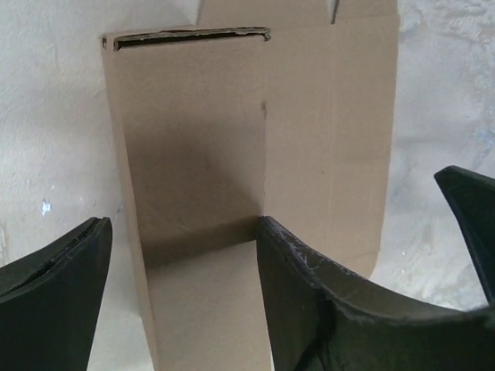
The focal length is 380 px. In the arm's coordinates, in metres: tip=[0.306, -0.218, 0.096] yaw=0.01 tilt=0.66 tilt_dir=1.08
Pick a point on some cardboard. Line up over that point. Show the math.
Cardboard: at (252, 94)
Spot straight below the gripper: (181, 225)
Offset right in the image ≈ 0.026 m
Offset up in the image ≈ 0.050 m
Image right, in the arm's axes = (cos(yaw), sin(yaw)) = (cos(0.01), sin(0.01)) = (1.000, 0.010)
Image up, in the arm's axes = (-sin(yaw), cos(yaw)) = (-0.010, 1.000)
Move = offset right × image right + offset up × image up = 0.026 × (1.000, 0.010) + 0.050 × (-0.010, 1.000) = (0.025, 0.050) m
Target = tip + move = (0.306, -0.218) + (0.025, 0.050) = (0.331, -0.168) m
Length of the move = √(0.025² + 0.050²) = 0.056 m
Lined up to begin with (within 0.02 m)? 0.056 ≥ 0.02, so no
